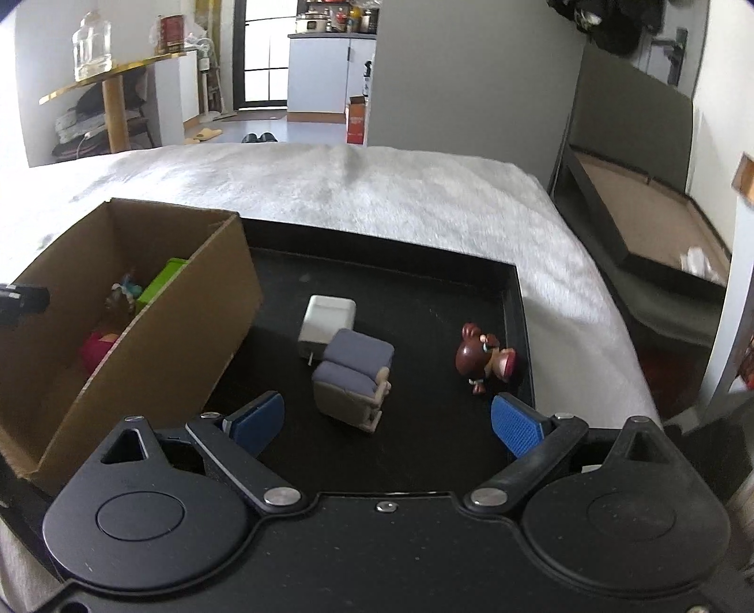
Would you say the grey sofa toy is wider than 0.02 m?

yes

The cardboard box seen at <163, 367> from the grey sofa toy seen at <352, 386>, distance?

Approximately 0.106 m.

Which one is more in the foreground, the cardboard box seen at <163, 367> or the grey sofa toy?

the cardboard box

